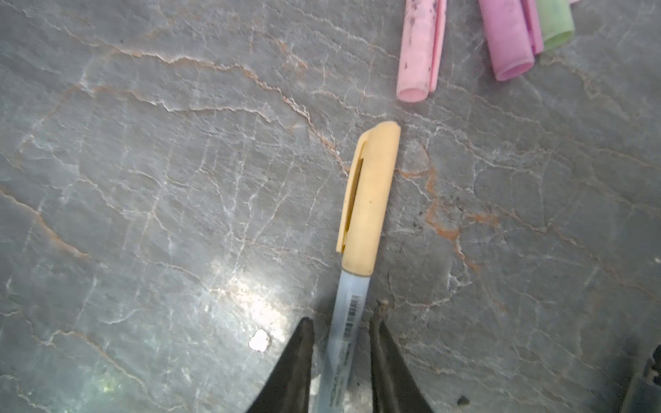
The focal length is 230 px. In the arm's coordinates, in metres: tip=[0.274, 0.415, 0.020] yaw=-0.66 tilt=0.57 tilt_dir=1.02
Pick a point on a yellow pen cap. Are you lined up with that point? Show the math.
Yellow pen cap: pixel (369, 193)
Spot straight below the gripper: (337, 331)
Offset right in the image ≈ 0.013 m
Offset up in the image ≈ 0.053 m
Image right, in the arm's axes = (cos(yaw), sin(yaw)) = (cos(-0.66), sin(-0.66)) = (0.790, -0.613)
Image up, in the arm's axes = (-sin(yaw), cos(yaw)) = (0.613, 0.790)
Move = offset right * image right + offset up * image up = 0.013 * (0.790, -0.613) + 0.053 * (0.613, 0.790) = (0.043, 0.034) m
New position = tip + move = (0.274, 0.415) + (0.043, 0.034) = (0.317, 0.449) m
Distance to move = sqrt(0.043^2 + 0.034^2) = 0.055 m
Lined up (within 0.02 m)? 0.055 >= 0.02, so no
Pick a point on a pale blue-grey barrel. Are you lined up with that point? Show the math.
Pale blue-grey barrel: pixel (353, 303)
Spot straight below the gripper: (337, 331)
Offset right in the image ≈ 0.006 m
Offset up in the image ≈ 0.011 m
Image right, in the arm's axes = (cos(yaw), sin(yaw)) = (cos(-0.66), sin(-0.66)) = (0.790, -0.613)
Image up, in the arm's axes = (-sin(yaw), cos(yaw)) = (0.613, 0.790)
Move = offset right * image right + offset up * image up = 0.006 * (0.790, -0.613) + 0.011 * (0.613, 0.790) = (0.011, 0.005) m
New position = tip + move = (0.274, 0.415) + (0.011, 0.005) = (0.285, 0.420) m
Distance to move = sqrt(0.011^2 + 0.005^2) = 0.012 m
Lined up (within 0.02 m)? 0.012 < 0.02, so yes
